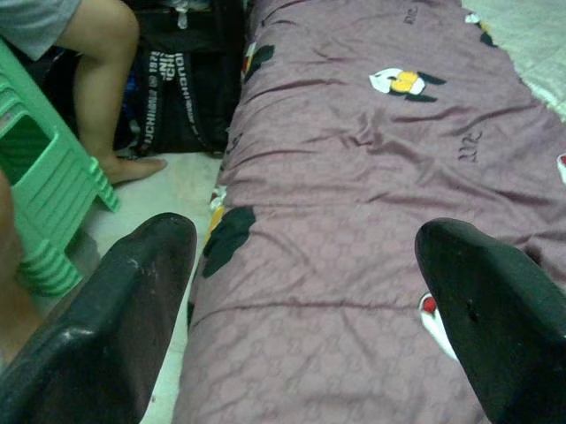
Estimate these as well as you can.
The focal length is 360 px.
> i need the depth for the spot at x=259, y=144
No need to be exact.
Around 55 centimetres
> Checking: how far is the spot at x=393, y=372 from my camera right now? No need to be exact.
Around 30 centimetres
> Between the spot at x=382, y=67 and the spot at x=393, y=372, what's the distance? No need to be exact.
Around 57 centimetres
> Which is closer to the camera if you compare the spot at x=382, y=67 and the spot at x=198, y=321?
The spot at x=198, y=321
